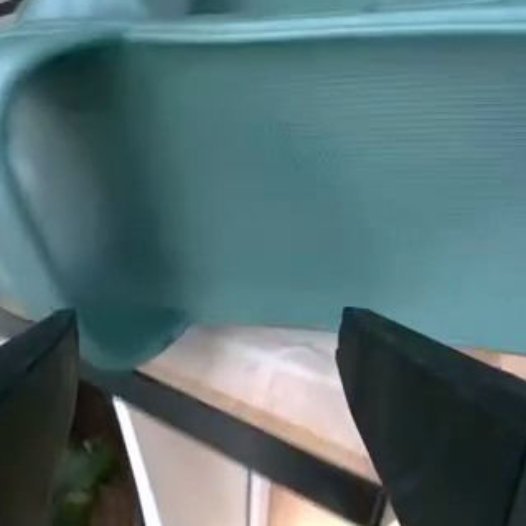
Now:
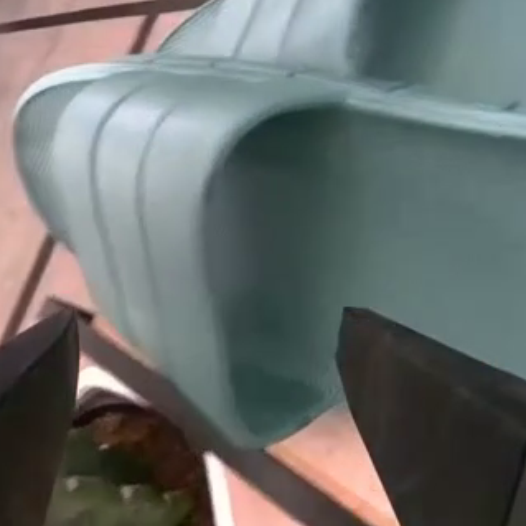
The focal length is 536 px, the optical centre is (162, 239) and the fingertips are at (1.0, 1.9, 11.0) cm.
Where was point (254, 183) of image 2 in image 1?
[63, 130]
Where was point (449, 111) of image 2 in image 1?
[232, 27]
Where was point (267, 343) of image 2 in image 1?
[123, 280]
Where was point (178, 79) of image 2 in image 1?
out of view
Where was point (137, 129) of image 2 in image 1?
out of view
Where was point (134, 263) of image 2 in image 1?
out of view
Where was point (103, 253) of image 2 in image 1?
out of view
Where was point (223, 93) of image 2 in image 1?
[13, 46]
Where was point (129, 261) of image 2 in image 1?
out of view
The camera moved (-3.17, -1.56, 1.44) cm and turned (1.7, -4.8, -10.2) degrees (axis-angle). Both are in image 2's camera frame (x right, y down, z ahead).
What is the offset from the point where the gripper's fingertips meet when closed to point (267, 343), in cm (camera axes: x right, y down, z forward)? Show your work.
Same point in image 1: (123, 280)
Lens distortion: small
Corrected for the turn = (123, 280) rotated by (-1.7, 4.8, 10.2) degrees = (160, 292)
Disparity in x = 160 - 267 = -107 px
Pixels from centre = 160 - 162 = -2 px
Depth = (focal length × move right - pixels from centre × move ahead) / disparity = (536 × (-3.17) - (-2) × 1.44) / (-107) = (-1699.12 - (-2.88)) / (-107) = -1696.24 / (-107) = 15.9 cm
Right of the camera = (x - centre x) × depth / focal length = (267 - 162) × 15.9 / 536 = 3.1 cm
Down from the camera = (y - centre y) × depth / focal length = (343 - 239) × 15.9 / 536 = 3.1 cm
From the fingertips = (right, down, depth) - fingertips = (3.1, 3.1, 15.9) - (1.0, 1.9, 11.0) = (2.1, 1.2, 4.9) cm
Between the fingers? no
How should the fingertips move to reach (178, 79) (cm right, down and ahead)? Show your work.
Same point in image 1: out of view, so can't triangulate
Estimated depth ≈ 14.6 cm
Right of the camera = (x - centre x) × depth / focal length = (178 - 162) × 14.6 / 536 = 0.4 cm
Down from the camera = (y - centre y) × depth / focal length = (79 - 239) × 14.6 / 536 = -4.4 cm
From the fingertips = (right, down, depth) - fingertips = (0.4, -4.4, 14.6) - (1.0, 1.9, 11.0) = (-0.6, -6.3, 3.6) cm
Between the fingers? no
